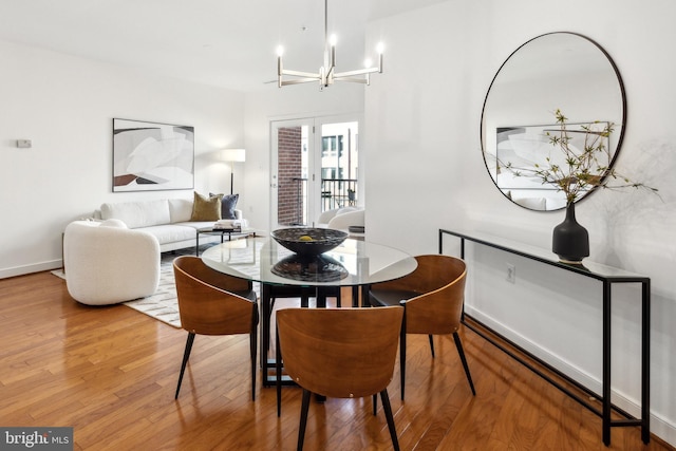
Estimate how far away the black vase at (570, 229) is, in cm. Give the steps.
Endpoints: (571, 201), (571, 263)
Physical span ≈ 31.1 cm
Apparent span = 263 - 201 = 62 px
Focal length ≈ 390 px
Distance = focal length * physical span / apparent span = 390 * 31.1 / 62 = 195.6 cm
